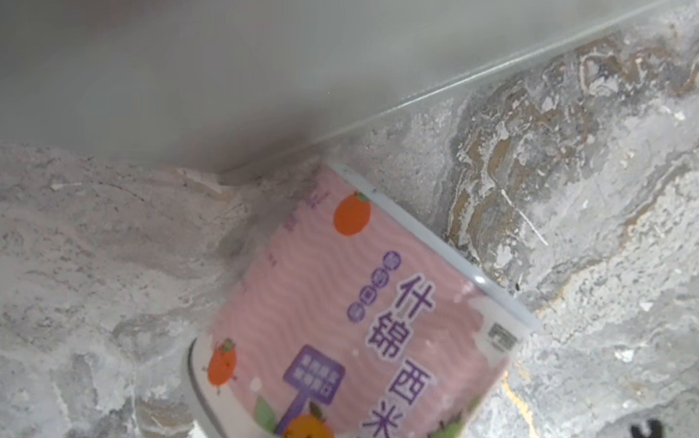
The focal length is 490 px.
**Question:** Estimate depth: pixel column 625, row 15.
**Answer:** 6.7 inches

**Question:** Estimate depth: pixel column 226, row 154.
**Answer:** 7.1 inches

**Question:** Estimate depth: pixel column 555, row 182.
**Answer:** 6.9 inches

**Question:** Estimate depth: pixel column 684, row 110.
**Answer:** 6.7 inches

**Question:** Estimate depth: pixel column 560, row 93.
**Answer:** 6.8 inches

**Question:** Estimate depth: pixel column 55, row 152.
**Answer:** 7.3 inches

